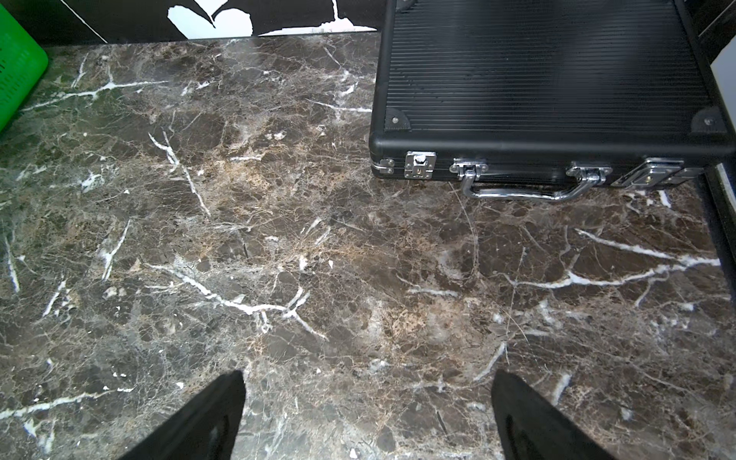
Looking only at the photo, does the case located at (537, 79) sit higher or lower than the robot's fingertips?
In the photo, the case located at (537, 79) appears higher than the robot's fingertips.
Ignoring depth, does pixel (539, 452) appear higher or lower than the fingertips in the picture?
In the picture, pixel (539, 452) appears lower than the fingertips.
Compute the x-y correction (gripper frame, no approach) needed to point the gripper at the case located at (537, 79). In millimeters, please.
Shift 162 mm to the right and 102 mm up.
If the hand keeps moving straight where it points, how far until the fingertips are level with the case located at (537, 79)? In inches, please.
8.6 in along the approach axis.
